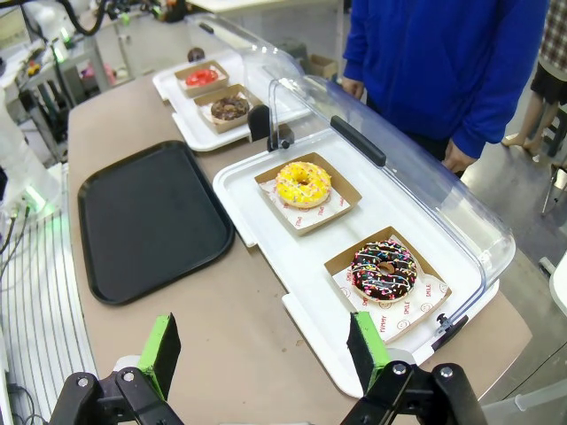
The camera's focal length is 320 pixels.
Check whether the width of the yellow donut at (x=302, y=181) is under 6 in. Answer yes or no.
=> Yes
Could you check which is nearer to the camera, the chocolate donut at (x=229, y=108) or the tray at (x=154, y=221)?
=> The tray
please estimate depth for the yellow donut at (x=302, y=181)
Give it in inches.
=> 21.5 in
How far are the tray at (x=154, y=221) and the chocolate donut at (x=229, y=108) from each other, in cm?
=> 32.7 cm
